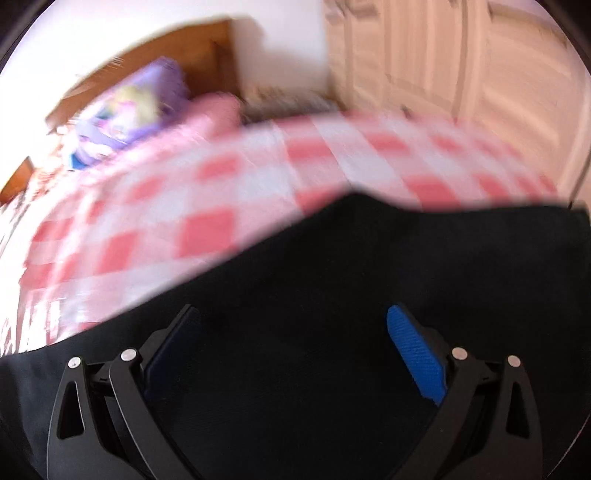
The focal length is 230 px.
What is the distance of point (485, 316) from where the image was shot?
0.317ft

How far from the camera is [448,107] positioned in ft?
1.500

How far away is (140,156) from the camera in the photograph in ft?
2.114

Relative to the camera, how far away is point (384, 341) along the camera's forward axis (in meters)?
0.104

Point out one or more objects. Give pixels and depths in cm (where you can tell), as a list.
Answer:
- purple patterned pillow [129,107]: 65.8 cm
- black pants [369,266]: 12.9 cm
- red-and-white checked cover [222,185]: 23.5 cm
- pale wardrobe [462,55]
- wooden headboard [177,55]
- pink pillow [218,111]: 88.3 cm

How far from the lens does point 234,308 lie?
118mm

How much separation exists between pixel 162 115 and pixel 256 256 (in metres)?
1.005

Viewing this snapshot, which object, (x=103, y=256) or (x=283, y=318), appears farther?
(x=103, y=256)

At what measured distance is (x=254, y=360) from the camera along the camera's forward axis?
104mm

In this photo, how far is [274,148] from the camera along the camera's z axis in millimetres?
276

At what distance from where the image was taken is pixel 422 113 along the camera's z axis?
585 mm

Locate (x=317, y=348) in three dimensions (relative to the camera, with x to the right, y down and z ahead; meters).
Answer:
(0.011, 0.053, 0.106)

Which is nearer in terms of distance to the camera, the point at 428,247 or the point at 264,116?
the point at 428,247

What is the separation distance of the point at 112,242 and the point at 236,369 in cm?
21.5

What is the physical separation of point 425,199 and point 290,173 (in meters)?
0.142

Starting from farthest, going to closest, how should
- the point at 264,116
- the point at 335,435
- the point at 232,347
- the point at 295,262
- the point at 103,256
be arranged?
the point at 264,116 → the point at 103,256 → the point at 295,262 → the point at 232,347 → the point at 335,435

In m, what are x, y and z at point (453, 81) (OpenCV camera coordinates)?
(0.434, -0.444, 0.387)

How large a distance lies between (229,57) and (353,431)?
5.365 feet
